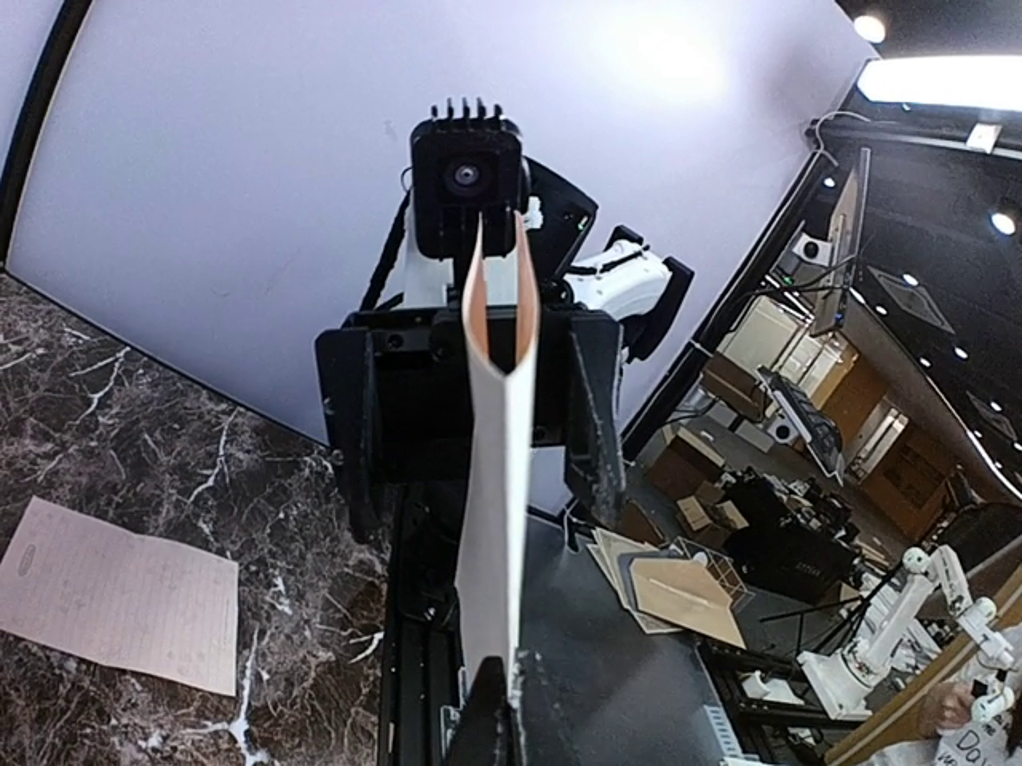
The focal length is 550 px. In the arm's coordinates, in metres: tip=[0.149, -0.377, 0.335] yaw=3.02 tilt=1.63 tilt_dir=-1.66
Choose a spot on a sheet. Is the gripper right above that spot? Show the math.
Sheet: pixel (112, 592)
Spot straight below the gripper: below the image
Error right in the image ≈ -0.172 m
Error up in the image ≈ 0.193 m
Image right, in the arm's axes = (cos(yaw), sin(yaw)) = (cos(3.02), sin(3.02)) = (-0.993, 0.121)
Image up, in the arm's axes = (-sin(yaw), cos(yaw)) = (-0.121, -0.993)
Move = error right × image right + error up × image up = -0.172 × (-0.993, 0.121) + 0.193 × (-0.121, -0.993) = (0.147, -0.212) m
Goal = tip + move = (0.149, -0.377) + (0.147, -0.212) = (0.296, -0.589) m
Length of the move = √(0.147² + (-0.212)²) = 0.258 m
Lined up (within 0.02 m)? 0.258 ≥ 0.02, so no
